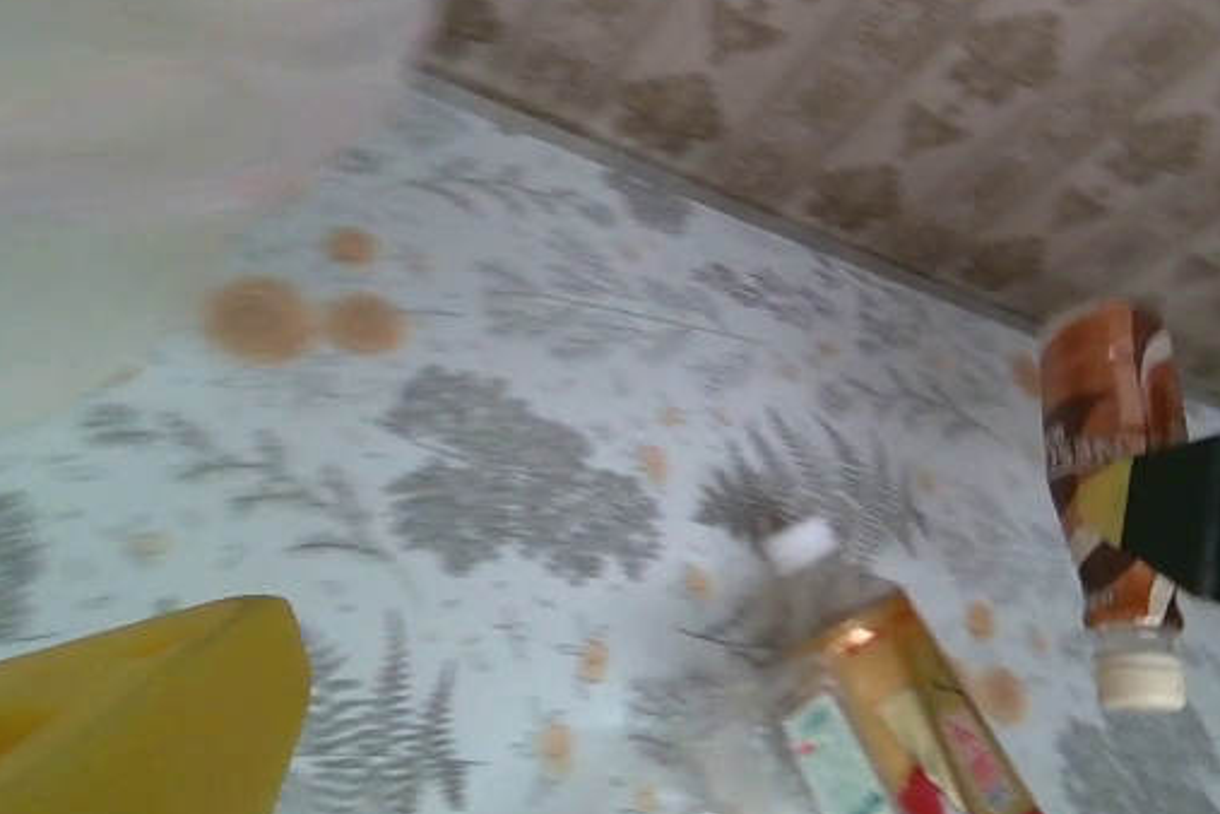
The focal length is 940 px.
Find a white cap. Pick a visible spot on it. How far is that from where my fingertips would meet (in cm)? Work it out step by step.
Where the fingertips would meet: at (769, 636), depth ≈ 9.4 cm
White cap: at (804, 543), depth ≈ 46.2 cm
Ahead = object depth − fingertip depth = 46.2 − 9.4 = 36.8 cm
Right of the fingertips ≈ 2.4 cm
Down from the fingertips ≈ 8.9 cm
Total distance = √(ahead² + right² + down²) = √(36.8² + 2.4² + 8.9²) = 37.9 cm
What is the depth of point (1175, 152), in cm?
60.6
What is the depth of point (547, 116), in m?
0.544
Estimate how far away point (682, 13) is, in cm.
49.6
